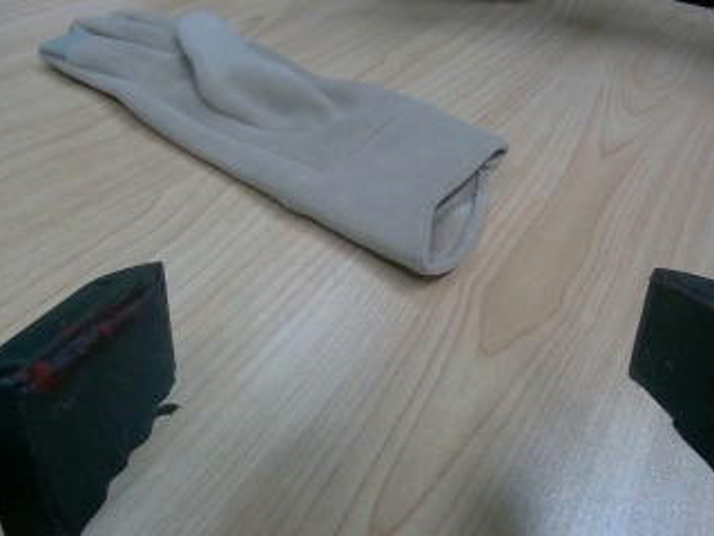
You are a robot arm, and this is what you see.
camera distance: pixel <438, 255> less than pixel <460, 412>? No.
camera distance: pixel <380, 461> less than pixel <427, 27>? Yes.
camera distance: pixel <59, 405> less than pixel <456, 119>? Yes.
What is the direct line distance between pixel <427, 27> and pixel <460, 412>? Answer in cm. 25.8 centimeters.
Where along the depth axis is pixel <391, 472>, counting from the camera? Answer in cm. 11.6 centimeters.
